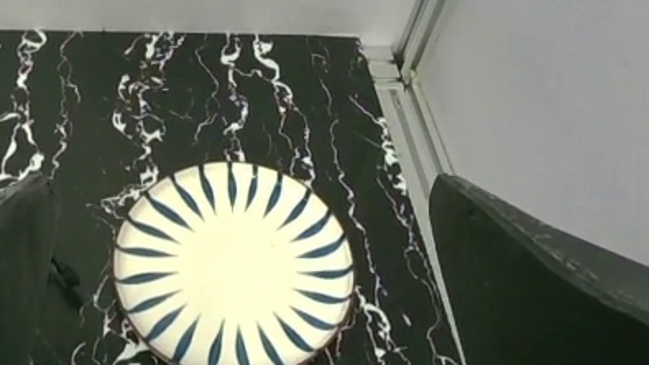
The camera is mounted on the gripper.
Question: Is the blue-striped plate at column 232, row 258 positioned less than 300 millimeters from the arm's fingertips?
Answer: no

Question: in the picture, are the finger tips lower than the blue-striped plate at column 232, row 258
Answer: no

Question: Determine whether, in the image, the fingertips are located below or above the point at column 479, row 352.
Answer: above

